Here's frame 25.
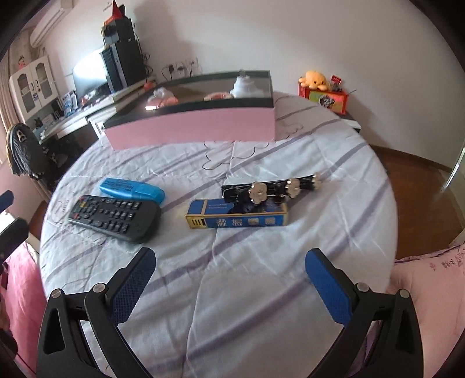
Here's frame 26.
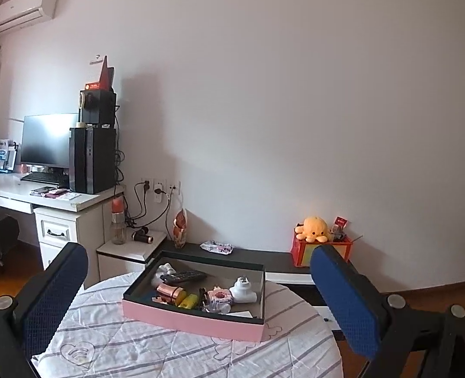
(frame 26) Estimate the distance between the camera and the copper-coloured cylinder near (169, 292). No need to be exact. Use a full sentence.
The copper-coloured cylinder near (169, 292) is at a depth of 21 inches.
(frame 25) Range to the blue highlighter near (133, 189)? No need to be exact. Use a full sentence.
The blue highlighter near (133, 189) appears at a camera distance of 7 inches.
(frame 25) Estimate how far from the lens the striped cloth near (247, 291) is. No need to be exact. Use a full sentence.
The z-distance from the camera to the striped cloth near (247, 291) is 4 inches.
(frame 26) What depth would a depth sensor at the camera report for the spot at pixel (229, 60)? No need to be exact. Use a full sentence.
The spot at pixel (229, 60) has a depth from the camera of 59 inches.
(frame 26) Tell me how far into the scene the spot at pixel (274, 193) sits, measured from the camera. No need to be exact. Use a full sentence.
The spot at pixel (274, 193) appears at a camera distance of 63 inches.
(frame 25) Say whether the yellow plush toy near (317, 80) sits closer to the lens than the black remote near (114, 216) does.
No.
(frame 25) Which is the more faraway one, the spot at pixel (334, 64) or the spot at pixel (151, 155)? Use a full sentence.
Comparing the spot at pixel (334, 64) with the spot at pixel (151, 155), the object at greater depth is the spot at pixel (334, 64).
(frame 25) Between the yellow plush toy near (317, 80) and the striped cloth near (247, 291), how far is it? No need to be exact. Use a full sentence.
The estimated distance from the yellow plush toy near (317, 80) to the striped cloth near (247, 291) is 48 inches.
